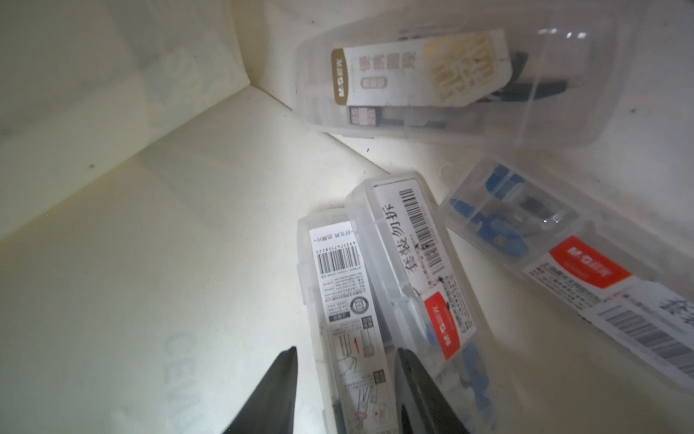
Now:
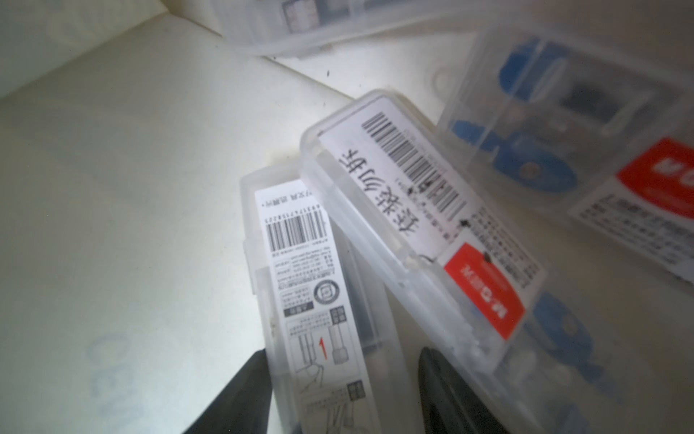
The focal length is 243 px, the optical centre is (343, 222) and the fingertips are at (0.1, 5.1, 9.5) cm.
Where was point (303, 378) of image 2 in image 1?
[342, 366]
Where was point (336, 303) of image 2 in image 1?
[366, 313]
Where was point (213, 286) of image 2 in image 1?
[263, 300]
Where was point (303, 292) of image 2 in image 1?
[343, 304]
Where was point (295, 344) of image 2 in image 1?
[337, 342]
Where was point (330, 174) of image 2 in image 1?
[375, 215]
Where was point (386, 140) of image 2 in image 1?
[410, 208]
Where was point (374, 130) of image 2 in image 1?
[405, 198]
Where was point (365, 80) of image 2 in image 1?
[396, 161]
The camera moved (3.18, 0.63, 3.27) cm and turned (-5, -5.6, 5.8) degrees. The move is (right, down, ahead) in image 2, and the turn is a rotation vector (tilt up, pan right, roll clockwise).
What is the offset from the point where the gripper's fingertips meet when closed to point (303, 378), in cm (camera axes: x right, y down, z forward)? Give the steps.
In image 1: (342, 366)
Lens distortion: small
With the camera's turn undone = (342, 366) rotated by (5, 5.6, -5.8) degrees = (378, 338)
Disparity in x = 378 - 303 = 75 px
Pixels from centre = 378 - 343 = 35 px
Depth = (focal length * move right - pixels from centre * move ahead) / disparity = (243 * 3.18 - 35 * 3.27) / 75 = (772.74 - 114.45) / 75 = 658.29 / 75 = 8.8 cm
Right of the camera ≈ -1.4 cm
Down from the camera ≈ 5.2 cm
From the fingertips = (right, down, depth) - fingertips = (-1.4, 5.2, 8.8) - (0.1, 5.1, 9.5) = (-1.5, 0.1, -0.7) cm
Is that point where the fingertips would close? yes
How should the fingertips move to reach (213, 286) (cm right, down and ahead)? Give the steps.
In image 1: (263, 300)
Lens distortion: small
With the camera's turn undone = (263, 300) rotated by (5, 5.6, -5.8) degrees = (297, 282)
Disparity in x = 297 - 213 = 84 px
Pixels from centre = 297 - 343 = -46 px
Depth = (focal length * move right - pixels from centre * move ahead) / disparity = (243 * 3.18 - (-46) * 3.27) / 84 = (772.74 - (-150.42)) / 84 = 923.16 / 84 = 11.0 cm
Right of the camera ≈ -5.9 cm
Down from the camera ≈ 2.7 cm
From the fingertips = (right, down, depth) - fingertips = (-5.9, 2.7, 11.0) - (0.1, 5.1, 9.5) = (-6.0, -2.4, 1.5) cm
Is that point where the fingertips would close? no
